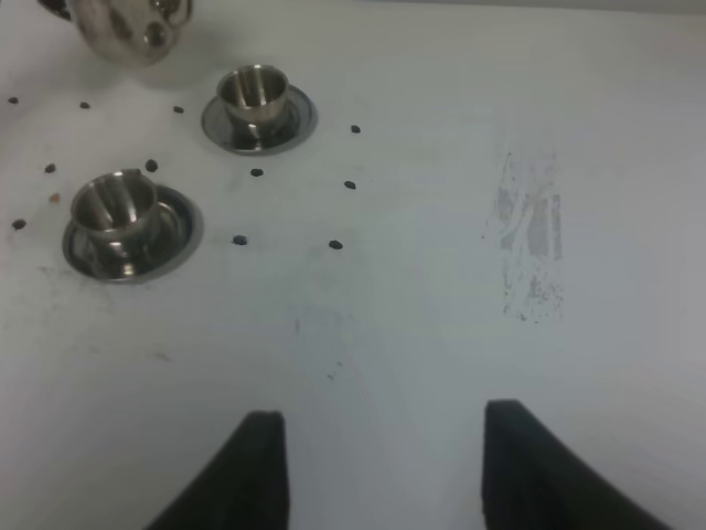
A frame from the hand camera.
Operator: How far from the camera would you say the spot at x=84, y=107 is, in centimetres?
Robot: About 59.1 cm
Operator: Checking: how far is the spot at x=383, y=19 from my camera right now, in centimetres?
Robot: About 68.0 cm
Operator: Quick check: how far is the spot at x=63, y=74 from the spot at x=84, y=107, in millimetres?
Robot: About 60 mm
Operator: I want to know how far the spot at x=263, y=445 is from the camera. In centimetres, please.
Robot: About 10.0 cm
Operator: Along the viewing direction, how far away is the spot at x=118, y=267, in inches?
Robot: About 18.1 in
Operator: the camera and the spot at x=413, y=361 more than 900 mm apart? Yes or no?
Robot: No
